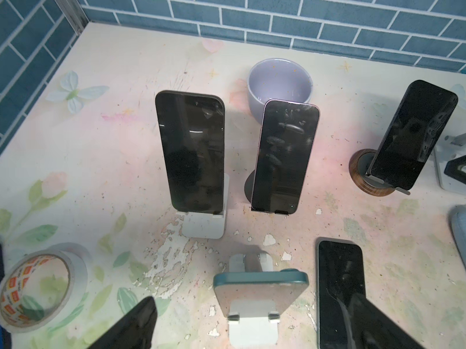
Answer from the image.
what's the side-to-side gap from the fingers to the black phone at (190, 113)
6.2 centimeters left, roughly.
How big is the sideways gap from the hand to the white stand at (203, 226), and which way?
Looks like 7.3 centimeters left.
please estimate depth for the white stand at (203, 226)
Its depth is about 31.5 centimeters.
Teleop check — nudging the hand 7 centimeters forward, would it still be short of the black phone at (190, 113)?
Yes.
